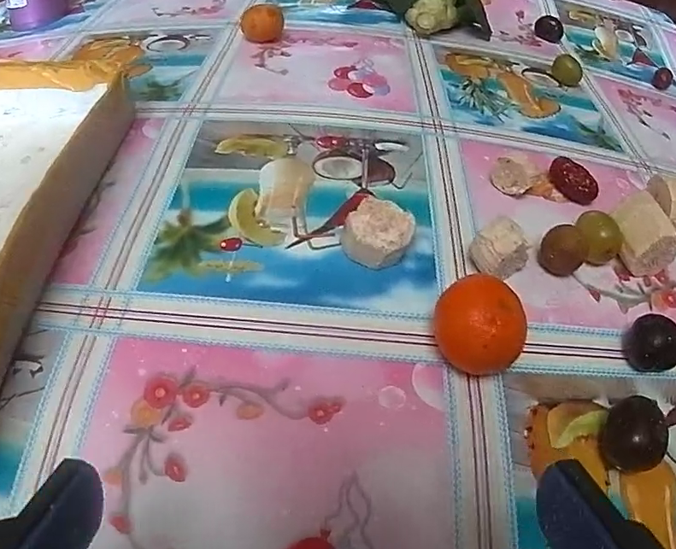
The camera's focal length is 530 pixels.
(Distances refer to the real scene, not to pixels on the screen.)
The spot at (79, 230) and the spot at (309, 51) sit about 22 cm from each other.
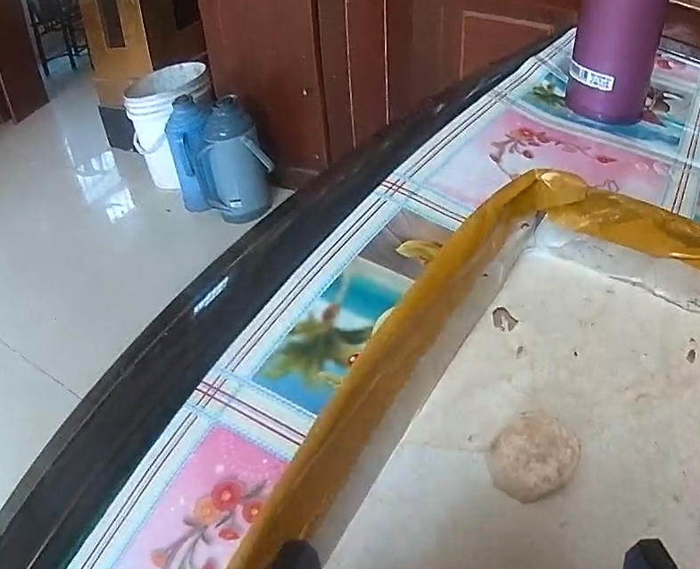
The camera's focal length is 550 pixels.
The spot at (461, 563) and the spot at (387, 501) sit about 3 cm from each other.
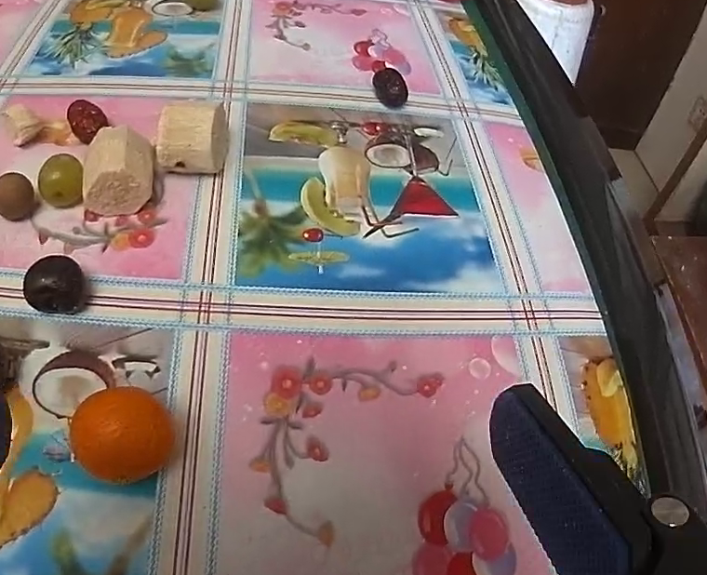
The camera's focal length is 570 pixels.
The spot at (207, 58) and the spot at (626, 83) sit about 141 cm from each other.
